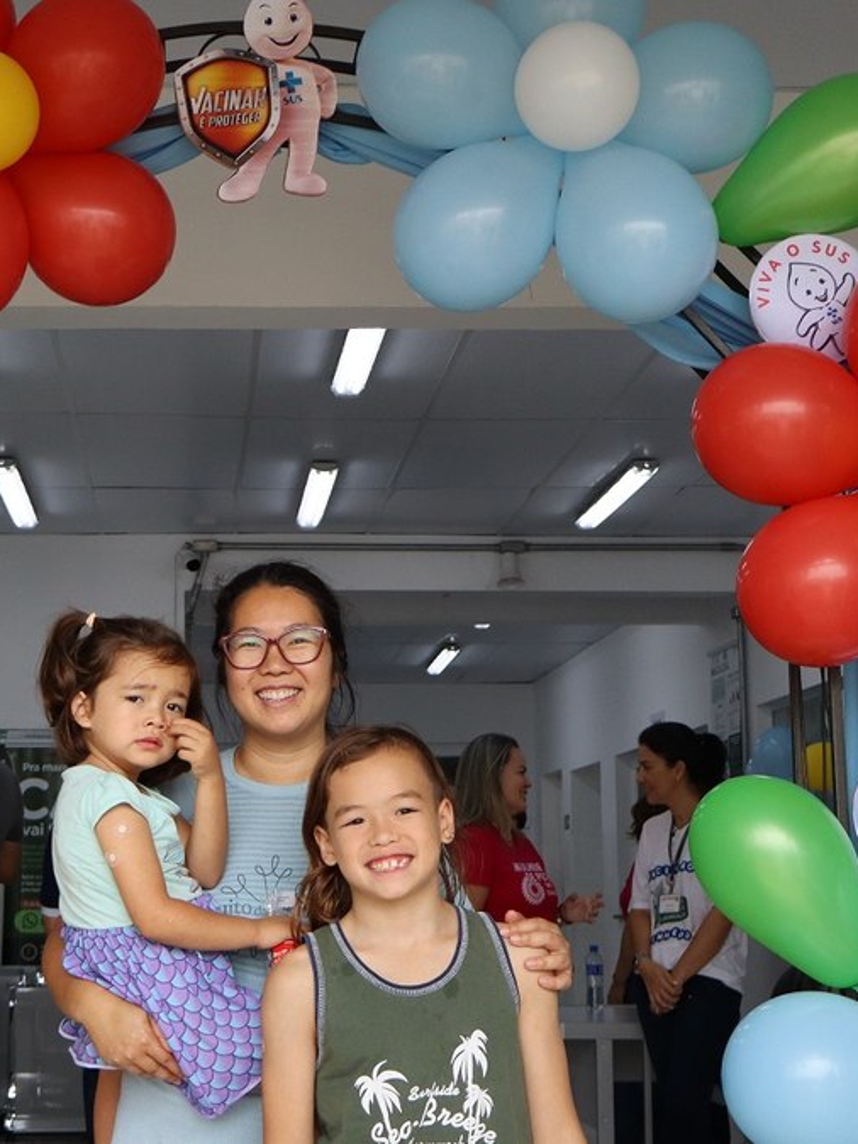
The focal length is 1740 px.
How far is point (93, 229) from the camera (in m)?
2.658
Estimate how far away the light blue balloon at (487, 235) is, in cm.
255.3
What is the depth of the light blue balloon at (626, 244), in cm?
249.6
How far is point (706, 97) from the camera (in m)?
2.574
